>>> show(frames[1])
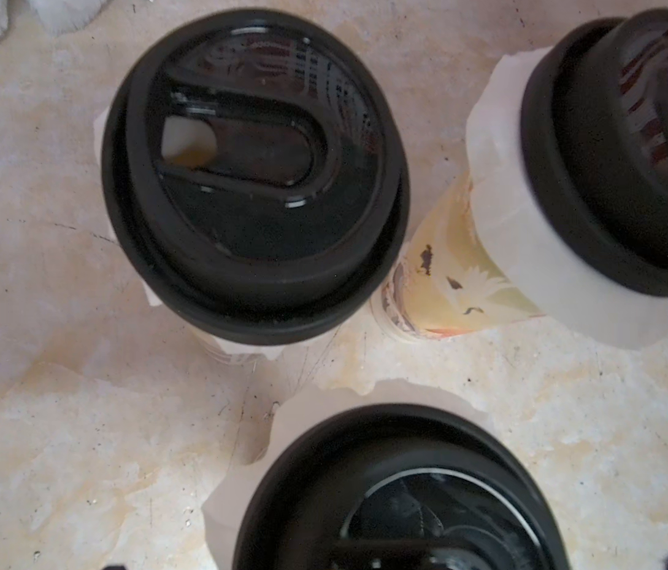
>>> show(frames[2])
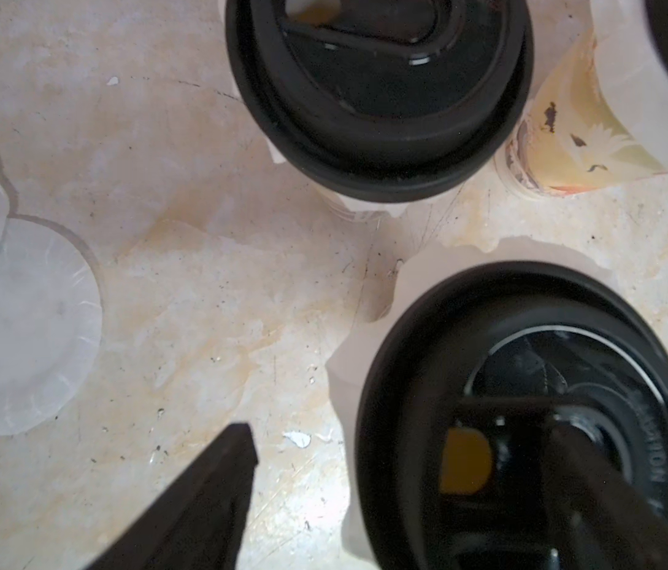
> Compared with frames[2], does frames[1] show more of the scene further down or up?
Up.
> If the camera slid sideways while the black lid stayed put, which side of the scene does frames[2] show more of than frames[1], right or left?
Left.
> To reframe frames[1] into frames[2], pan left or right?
Left.
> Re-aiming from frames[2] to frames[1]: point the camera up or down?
Up.
